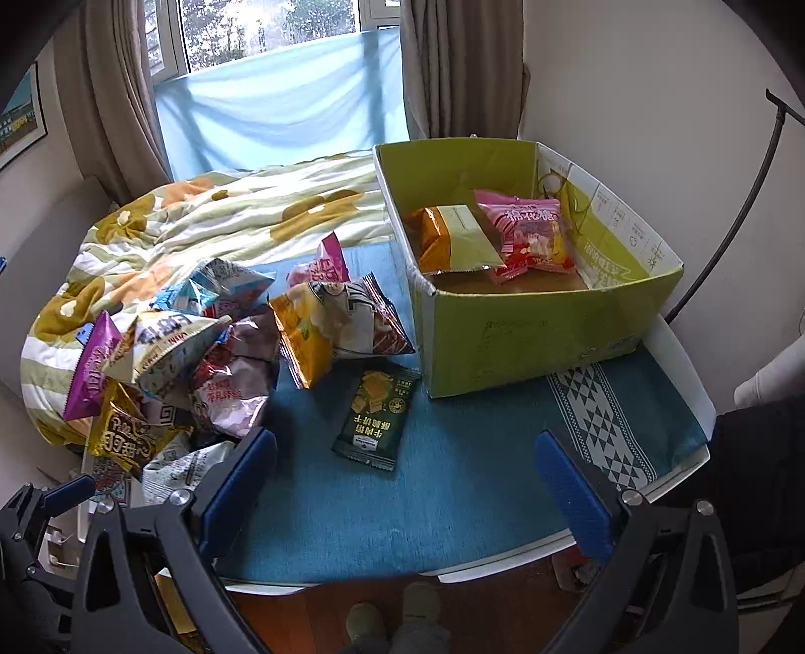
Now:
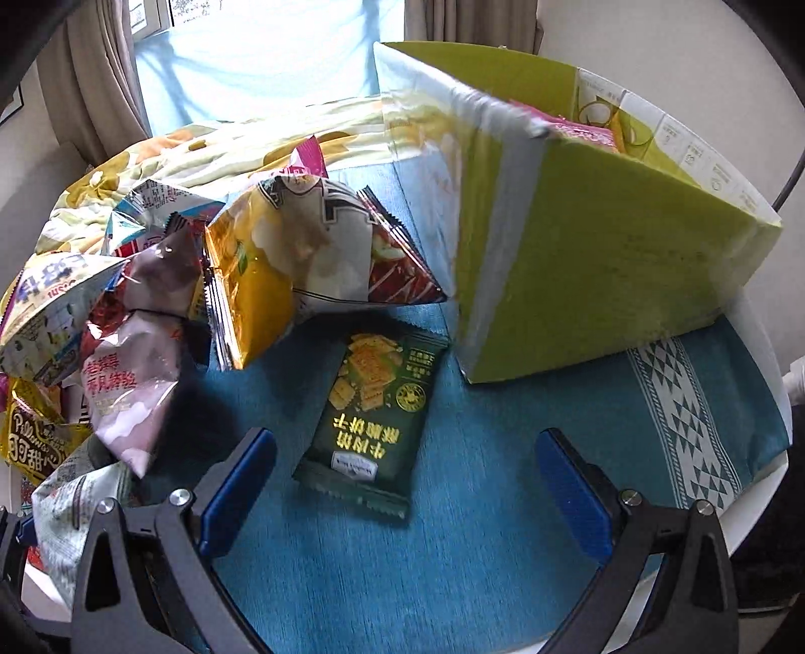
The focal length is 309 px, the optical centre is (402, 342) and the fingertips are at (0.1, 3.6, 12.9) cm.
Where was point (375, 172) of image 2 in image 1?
[377, 251]
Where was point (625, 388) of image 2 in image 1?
[543, 401]
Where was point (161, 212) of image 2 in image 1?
[228, 283]
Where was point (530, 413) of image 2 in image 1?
[470, 415]
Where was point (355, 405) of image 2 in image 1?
[366, 410]
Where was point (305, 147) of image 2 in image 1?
[328, 241]
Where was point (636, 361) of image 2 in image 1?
[554, 383]
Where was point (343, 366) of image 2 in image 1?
[359, 389]
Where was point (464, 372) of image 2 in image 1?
[428, 392]
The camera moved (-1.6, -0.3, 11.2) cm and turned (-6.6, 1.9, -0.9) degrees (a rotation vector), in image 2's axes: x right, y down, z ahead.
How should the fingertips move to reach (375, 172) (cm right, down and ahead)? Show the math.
Same point in image 1: (377, 251)
Lens distortion: too large to triangulate
Depth ≈ 25.6 cm
Right of the camera ≈ -2.6 cm
Down from the camera ≈ -15.9 cm
From the fingertips = (right, down, depth) - fingertips = (-2.6, -15.9, 25.6) - (0.1, 3.6, 12.9) = (-2.7, -19.5, 12.7) cm
Would closing now pinch that exact spot? no
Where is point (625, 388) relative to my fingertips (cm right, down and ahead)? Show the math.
Same point in image 1: (543, 401)
Lens distortion: too large to triangulate
Depth ≈ 14.4 cm
Right of the camera ≈ 13.0 cm
Down from the camera ≈ 2.7 cm
From the fingertips = (right, down, depth) - fingertips = (13.0, 2.7, 14.4) - (0.1, 3.6, 12.9) = (12.9, -0.9, 1.5) cm
Would closing now pinch that exact spot? no
